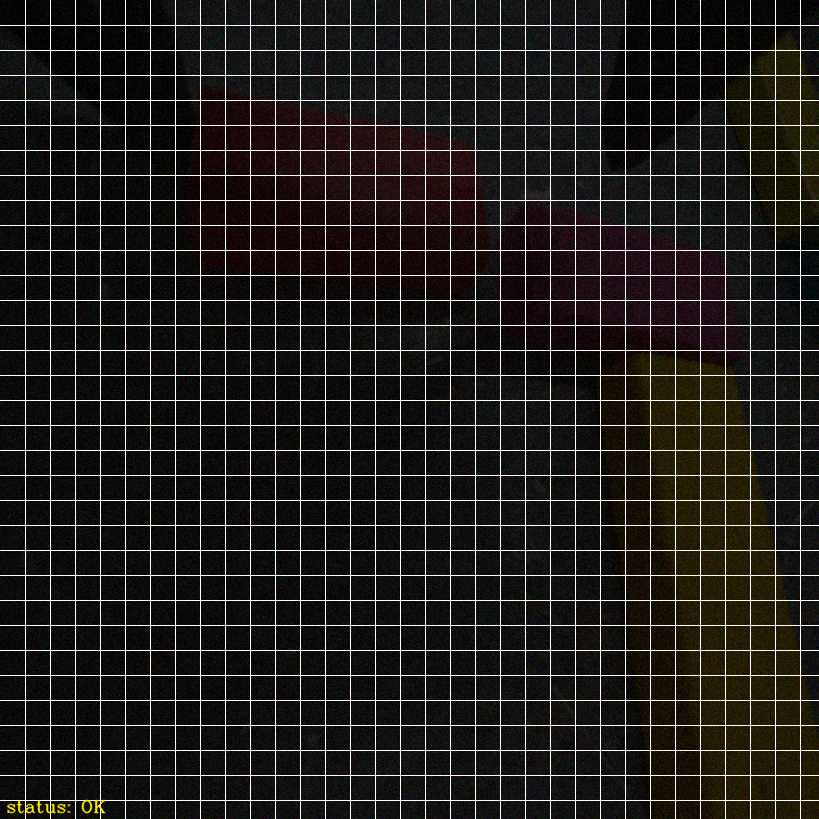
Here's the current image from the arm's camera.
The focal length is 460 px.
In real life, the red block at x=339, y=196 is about 2.3in long.
